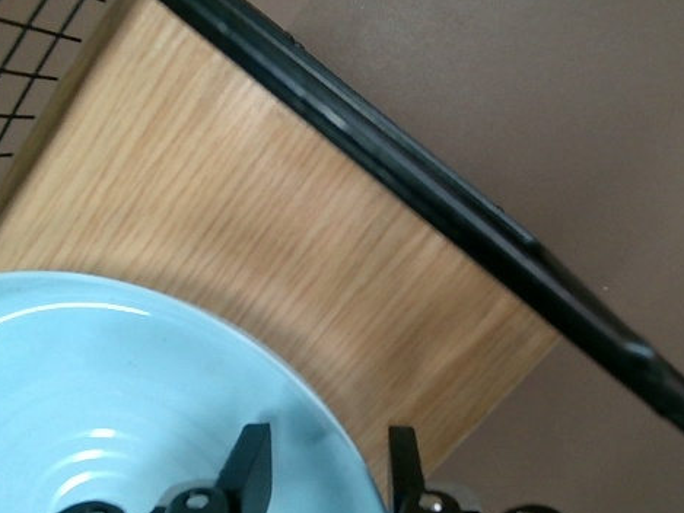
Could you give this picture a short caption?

Gripper over a blue dish

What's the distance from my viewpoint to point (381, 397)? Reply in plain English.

From the viewpoint of this photo, point (381, 397) is 16.5 centimeters away.

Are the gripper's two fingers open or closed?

Open, with a gap between

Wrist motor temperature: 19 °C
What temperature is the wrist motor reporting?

19 °C

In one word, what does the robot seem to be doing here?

Grasping

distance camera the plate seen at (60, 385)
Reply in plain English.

In this image, the depth of the plate seen at (60, 385) is roughly 17.1 centimeters.

